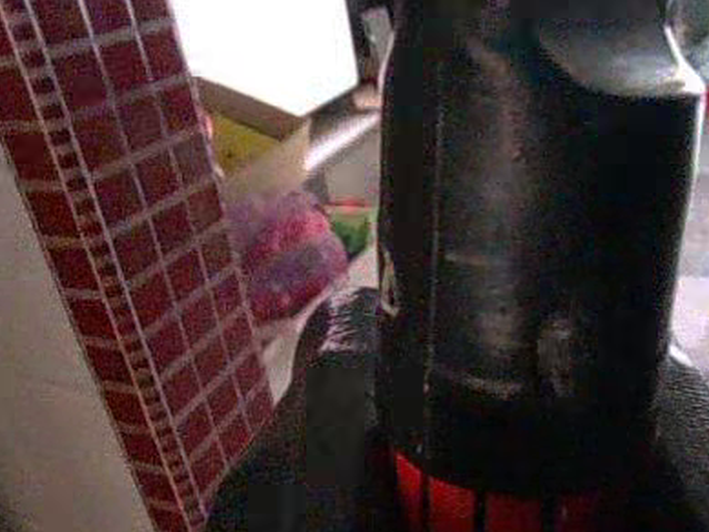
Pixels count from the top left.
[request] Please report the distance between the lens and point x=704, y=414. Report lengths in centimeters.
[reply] 6.3
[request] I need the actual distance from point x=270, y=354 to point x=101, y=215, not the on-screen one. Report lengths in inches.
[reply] 14.1
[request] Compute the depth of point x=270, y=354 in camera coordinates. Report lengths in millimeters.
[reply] 935
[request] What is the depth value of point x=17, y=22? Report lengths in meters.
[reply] 0.555
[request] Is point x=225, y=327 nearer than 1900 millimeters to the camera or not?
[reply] Yes.
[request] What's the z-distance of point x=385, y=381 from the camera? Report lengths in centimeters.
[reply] 6.2
